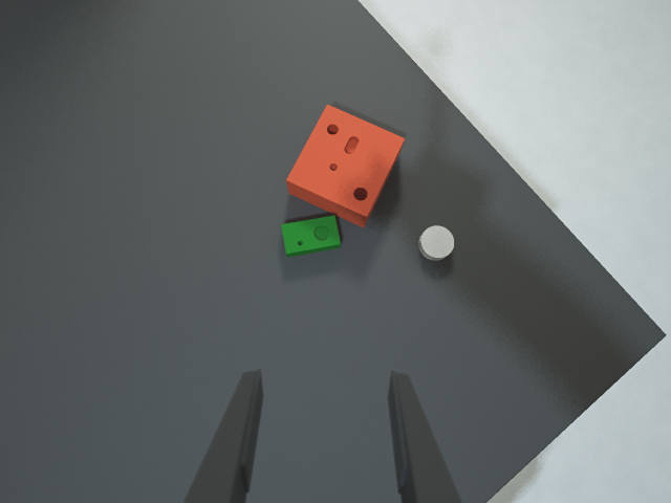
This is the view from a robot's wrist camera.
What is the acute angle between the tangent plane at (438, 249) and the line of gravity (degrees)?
~90 degrees

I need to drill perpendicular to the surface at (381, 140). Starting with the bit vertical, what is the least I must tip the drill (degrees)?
~0 degrees

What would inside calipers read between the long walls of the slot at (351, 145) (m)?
~0.011 m

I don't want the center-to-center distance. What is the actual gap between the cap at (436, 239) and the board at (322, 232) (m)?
~0.090 m

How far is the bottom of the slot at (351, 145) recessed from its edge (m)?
~0.009 m

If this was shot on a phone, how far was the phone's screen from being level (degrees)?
~14 degrees

